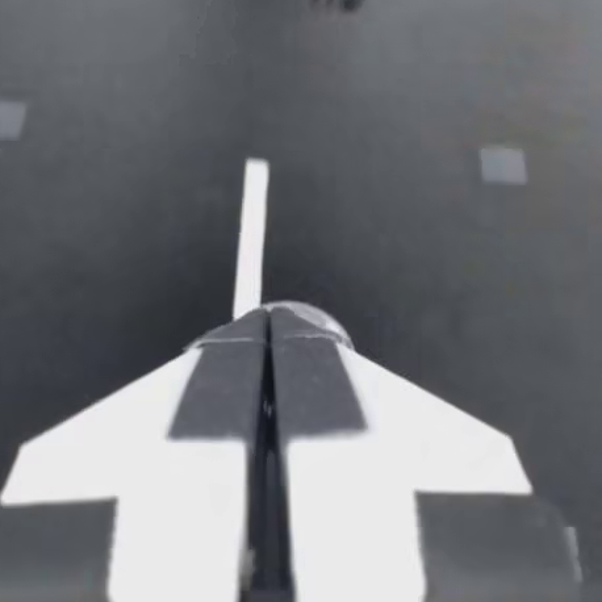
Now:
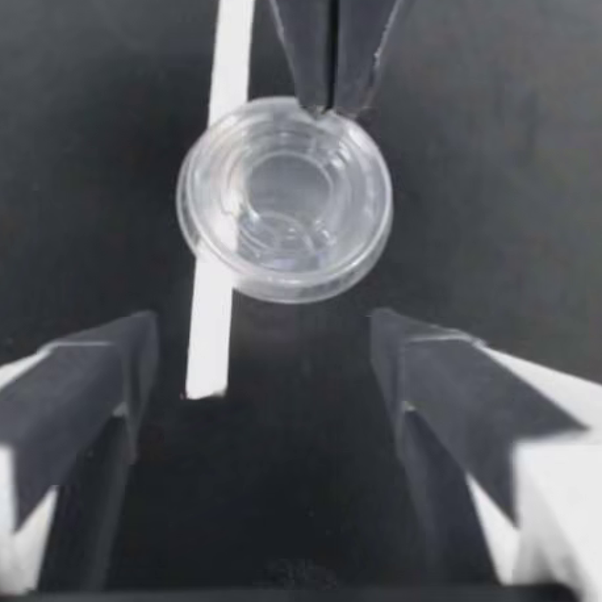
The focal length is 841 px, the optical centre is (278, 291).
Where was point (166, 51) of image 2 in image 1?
[204, 268]
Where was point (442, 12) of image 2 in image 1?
[394, 236]
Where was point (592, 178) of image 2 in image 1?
[502, 349]
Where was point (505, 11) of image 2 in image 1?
[438, 234]
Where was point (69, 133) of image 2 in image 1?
[138, 326]
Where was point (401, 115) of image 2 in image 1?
[367, 308]
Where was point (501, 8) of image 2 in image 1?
[435, 232]
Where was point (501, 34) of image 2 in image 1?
[436, 250]
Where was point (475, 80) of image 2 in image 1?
[418, 283]
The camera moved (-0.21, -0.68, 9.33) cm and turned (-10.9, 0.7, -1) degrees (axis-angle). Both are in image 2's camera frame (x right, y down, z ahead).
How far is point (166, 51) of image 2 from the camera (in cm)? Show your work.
Same point in image 1: (204, 268)
Lens distortion: small
Corrected for the turn = (204, 268) rotated by (10.9, -0.7, 1) degrees = (194, 104)
Parallax in y = 104 - 51 = 53 px
Pixels from centre = 104 - 291 = -187 px
Depth = (focal length * move down - pixels from centre * move ahead) / parallax = (841 * (-0.68) - (-187) * 9.33) / 53 = (-571.88 - (-1744.71)) / 53 = 1172.83 / 53 = 22.1 cm
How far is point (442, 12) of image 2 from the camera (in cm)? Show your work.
Same point in image 1: (394, 236)
Lens distortion: small
Corrected for the turn = (394, 236) rotated by (10.9, -0.7, 1) degrees = (389, 74)
Parallax in y = 74 - 12 = 62 px
Pixels from centre = 74 - 291 = -217 px
Depth = (focal length * move down - pixels from centre * move ahead) / parallax = (841 * (-0.68) - (-217) * 9.33) / 62 = (-571.88 - (-2024.61)) / 62 = 1452.73 / 62 = 23.4 cm
